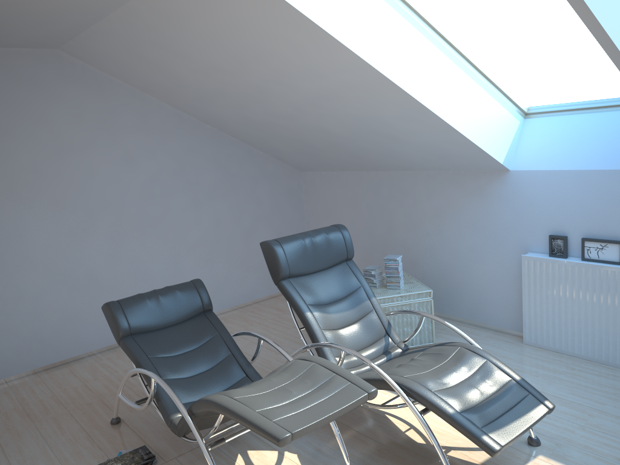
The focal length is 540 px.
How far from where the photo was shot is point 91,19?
12.9ft

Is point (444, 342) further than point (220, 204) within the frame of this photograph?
No

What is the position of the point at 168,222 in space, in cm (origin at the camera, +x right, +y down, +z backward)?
(-152, -11, -575)

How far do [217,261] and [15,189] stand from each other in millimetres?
2209

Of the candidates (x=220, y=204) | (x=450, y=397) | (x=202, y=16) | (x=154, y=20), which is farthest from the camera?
(x=220, y=204)

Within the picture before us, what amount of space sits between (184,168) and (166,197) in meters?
0.38

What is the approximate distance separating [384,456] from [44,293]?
3.52 meters

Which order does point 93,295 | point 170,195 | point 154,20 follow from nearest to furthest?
point 154,20, point 93,295, point 170,195

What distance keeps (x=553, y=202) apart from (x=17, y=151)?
464 centimetres

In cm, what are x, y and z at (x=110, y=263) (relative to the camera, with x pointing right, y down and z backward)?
(-201, 31, -540)

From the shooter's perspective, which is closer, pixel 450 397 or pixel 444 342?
pixel 450 397

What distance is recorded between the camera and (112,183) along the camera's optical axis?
5.34 meters

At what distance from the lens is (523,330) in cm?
467

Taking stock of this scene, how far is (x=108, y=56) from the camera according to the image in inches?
186

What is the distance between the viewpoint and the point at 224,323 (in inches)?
234

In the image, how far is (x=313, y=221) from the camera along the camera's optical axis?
6846 mm

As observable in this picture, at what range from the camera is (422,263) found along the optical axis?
557cm

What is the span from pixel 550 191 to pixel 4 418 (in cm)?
471

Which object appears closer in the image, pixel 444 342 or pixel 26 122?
pixel 444 342

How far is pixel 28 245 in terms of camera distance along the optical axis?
491 centimetres

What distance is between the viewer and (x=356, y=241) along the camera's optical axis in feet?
20.6

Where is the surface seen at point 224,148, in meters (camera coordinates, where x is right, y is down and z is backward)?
(-0.97, -0.96, -6.12)

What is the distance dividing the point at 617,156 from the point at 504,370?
1960mm
